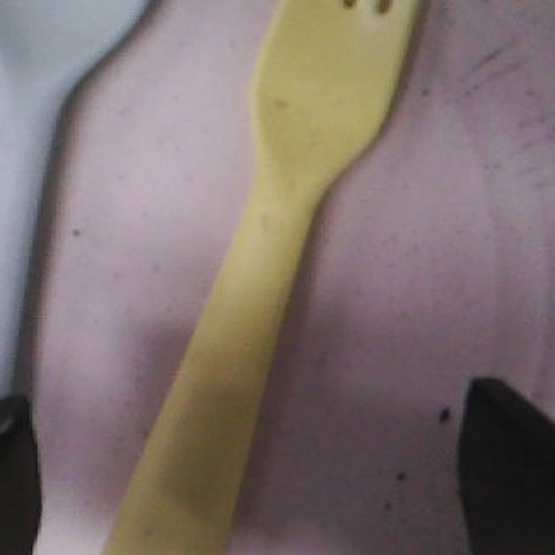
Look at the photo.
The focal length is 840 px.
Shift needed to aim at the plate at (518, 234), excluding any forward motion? It needs 1.9 inches to the right and 0.5 inches up.
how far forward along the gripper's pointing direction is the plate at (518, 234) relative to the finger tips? Something like 2.0 inches.
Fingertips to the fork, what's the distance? I estimate 2.9 inches.
